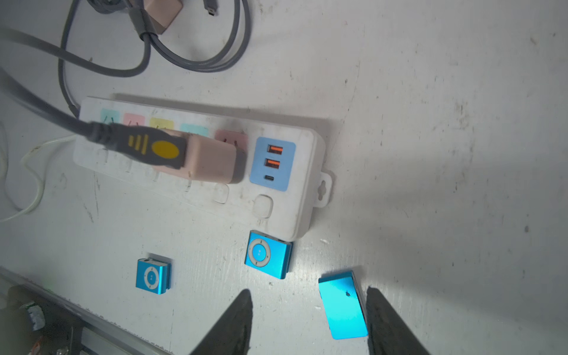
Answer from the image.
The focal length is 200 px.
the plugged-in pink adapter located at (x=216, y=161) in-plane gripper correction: left 52 mm; up 42 mm
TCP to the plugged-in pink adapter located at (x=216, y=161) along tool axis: 58 mm
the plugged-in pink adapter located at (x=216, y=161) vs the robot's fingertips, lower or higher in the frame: higher
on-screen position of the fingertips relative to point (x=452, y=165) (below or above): below
